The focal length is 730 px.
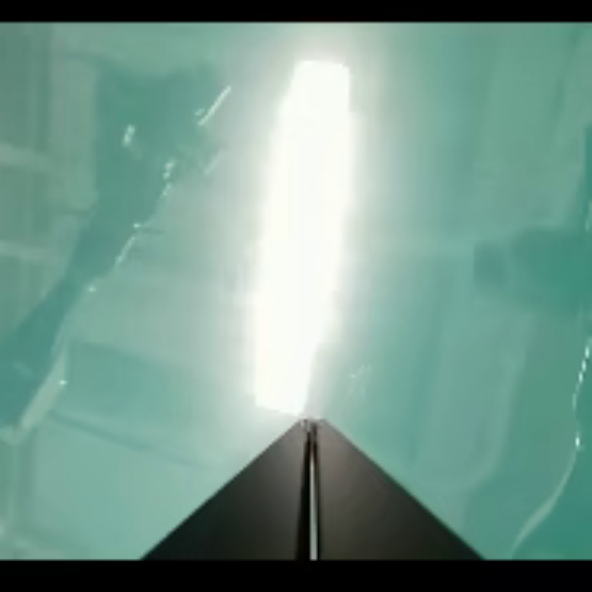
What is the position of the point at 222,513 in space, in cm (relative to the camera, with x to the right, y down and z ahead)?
(-1.2, 3.5, 11.6)

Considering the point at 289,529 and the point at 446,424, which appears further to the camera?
the point at 446,424

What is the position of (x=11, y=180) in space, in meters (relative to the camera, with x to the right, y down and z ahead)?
(-0.144, -0.058, 0.370)

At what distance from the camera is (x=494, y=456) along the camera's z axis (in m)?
0.322

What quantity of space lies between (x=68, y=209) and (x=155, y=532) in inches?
6.86

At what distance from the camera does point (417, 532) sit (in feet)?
0.355

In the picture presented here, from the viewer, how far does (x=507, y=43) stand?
28.9 centimetres

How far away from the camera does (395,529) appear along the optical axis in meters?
0.109

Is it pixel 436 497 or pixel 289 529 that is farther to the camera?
pixel 436 497

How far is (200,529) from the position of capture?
0.362ft

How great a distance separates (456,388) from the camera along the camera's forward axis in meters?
0.321

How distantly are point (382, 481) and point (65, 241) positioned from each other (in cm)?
27.8

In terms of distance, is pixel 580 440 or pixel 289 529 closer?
pixel 289 529

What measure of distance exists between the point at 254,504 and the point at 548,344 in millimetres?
218

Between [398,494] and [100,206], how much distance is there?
271mm

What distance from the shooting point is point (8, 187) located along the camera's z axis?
0.371 m

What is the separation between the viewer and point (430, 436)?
12.94 inches

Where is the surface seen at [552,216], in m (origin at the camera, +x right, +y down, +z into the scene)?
(0.102, -0.032, 0.297)

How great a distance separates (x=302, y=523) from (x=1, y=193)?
29.7cm

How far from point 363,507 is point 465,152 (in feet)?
0.699

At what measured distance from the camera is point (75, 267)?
1.206ft
